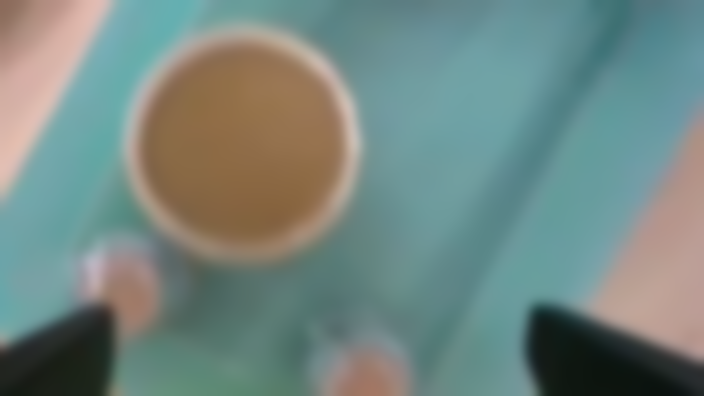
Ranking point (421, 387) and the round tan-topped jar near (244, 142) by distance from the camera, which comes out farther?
point (421, 387)
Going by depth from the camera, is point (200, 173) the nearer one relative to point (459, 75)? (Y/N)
Y
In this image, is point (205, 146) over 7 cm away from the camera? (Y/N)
Y
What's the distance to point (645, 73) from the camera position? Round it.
28 cm
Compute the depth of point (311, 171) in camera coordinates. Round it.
15 cm
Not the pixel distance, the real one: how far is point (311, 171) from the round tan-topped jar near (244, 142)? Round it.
2 cm
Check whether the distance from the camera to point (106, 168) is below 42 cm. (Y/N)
Y
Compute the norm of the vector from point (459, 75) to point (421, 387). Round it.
14 cm
